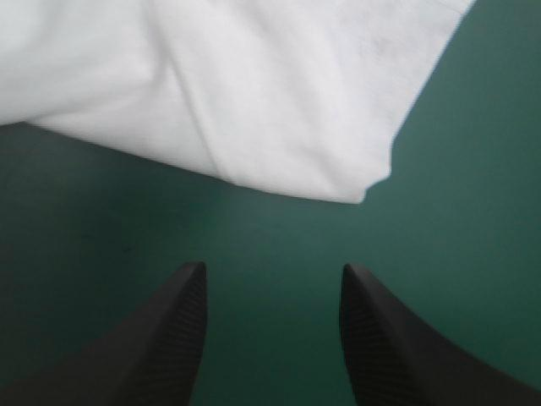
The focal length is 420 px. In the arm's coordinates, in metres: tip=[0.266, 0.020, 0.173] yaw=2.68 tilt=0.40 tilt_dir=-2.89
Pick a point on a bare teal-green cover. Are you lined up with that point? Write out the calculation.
Bare teal-green cover: pixel (280, 246)
Going straight down, the gripper lands at: (215, 226)
Offset right in the picture ~ 0.035 m
Offset up in the picture ~ -0.013 m
Picture right, in the arm's axes = (cos(yaw), sin(yaw)) = (cos(2.68), sin(2.68)) = (-0.895, 0.445)
Picture up, in the arm's axes = (-sin(yaw), cos(yaw)) = (-0.445, -0.895)
Move = offset right * picture right + offset up * picture up = 0.035 * (-0.895, 0.445) + (-0.013) * (-0.445, -0.895) = (-0.026, 0.027) m
Target = tip + move = (0.266, 0.020) + (-0.026, 0.027) = (0.240, 0.047) m
Length of the move = sqrt((-0.026)**2 + 0.027**2) = 0.037 m
Lined up (within 0.02 m)? 0.037 >= 0.02, so no
